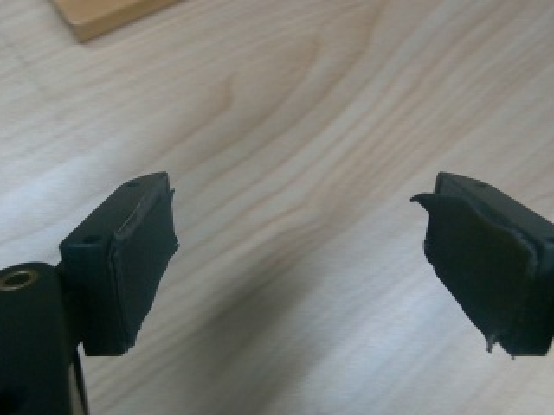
the spot at pixel x=193, y=344 z distance from camera (centimetres): 13.2
the spot at pixel x=489, y=90 or the spot at pixel x=122, y=263 nearer camera: spot at pixel x=122, y=263
estimated depth of the spot at pixel x=463, y=158 (centimetres): 17.6
point-to-point distance the spot at pixel x=7, y=313–the spot at pixel x=109, y=287 (centimetres): 1.7
larger camera distance the spot at pixel x=412, y=365 or the spot at pixel x=7, y=313: spot at pixel x=412, y=365
depth to the spot at pixel x=109, y=287 (centimetres): 7.2
